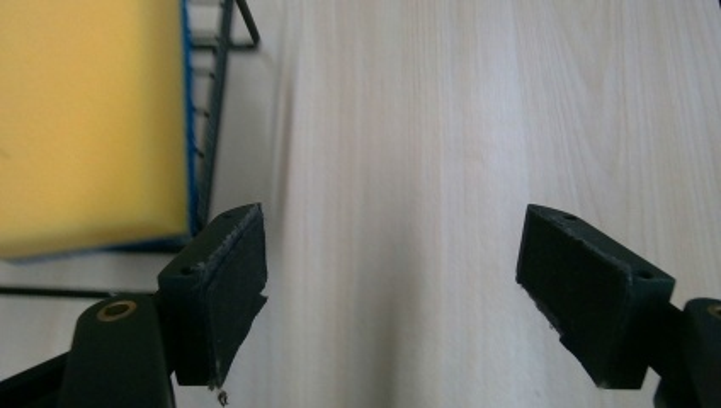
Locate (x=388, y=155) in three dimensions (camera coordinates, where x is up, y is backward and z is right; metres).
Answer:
(0.023, -0.176, 0.013)

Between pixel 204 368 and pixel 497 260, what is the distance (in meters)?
0.131

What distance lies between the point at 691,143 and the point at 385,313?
166 mm

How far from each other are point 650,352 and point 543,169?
0.388 ft

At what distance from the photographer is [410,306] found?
16.0 centimetres

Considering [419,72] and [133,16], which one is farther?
[419,72]

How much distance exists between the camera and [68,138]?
109 millimetres

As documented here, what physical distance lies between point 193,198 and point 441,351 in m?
0.116

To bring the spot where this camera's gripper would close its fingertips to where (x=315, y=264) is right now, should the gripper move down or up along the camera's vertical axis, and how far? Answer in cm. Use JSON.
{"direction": "down", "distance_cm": 1.9}

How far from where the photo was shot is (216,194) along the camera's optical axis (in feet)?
0.568

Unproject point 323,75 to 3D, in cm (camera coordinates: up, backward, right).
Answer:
(6.5, -18.6, -1.9)

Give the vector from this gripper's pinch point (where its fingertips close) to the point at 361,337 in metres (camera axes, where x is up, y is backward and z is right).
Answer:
(-0.049, -0.044, -0.009)

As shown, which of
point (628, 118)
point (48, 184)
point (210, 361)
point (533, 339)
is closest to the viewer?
point (210, 361)

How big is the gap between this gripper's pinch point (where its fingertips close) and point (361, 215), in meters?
0.057

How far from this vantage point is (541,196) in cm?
17.0

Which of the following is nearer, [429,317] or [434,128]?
[429,317]

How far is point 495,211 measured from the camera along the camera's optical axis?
0.554 feet

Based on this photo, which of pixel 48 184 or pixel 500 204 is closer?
pixel 48 184

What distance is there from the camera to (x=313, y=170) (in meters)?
0.175

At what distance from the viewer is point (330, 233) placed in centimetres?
16.8

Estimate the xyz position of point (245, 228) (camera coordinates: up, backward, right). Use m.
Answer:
(-0.006, -0.084, -0.026)

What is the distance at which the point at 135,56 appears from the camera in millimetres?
114

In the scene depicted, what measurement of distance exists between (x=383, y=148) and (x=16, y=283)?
0.583 feet

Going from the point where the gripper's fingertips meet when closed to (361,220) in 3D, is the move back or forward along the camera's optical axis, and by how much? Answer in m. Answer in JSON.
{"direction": "forward", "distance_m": 0.056}

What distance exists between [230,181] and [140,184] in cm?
6.8

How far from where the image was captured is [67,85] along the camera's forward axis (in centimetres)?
11.2

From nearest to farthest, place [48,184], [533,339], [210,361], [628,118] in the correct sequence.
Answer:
[210,361], [48,184], [533,339], [628,118]
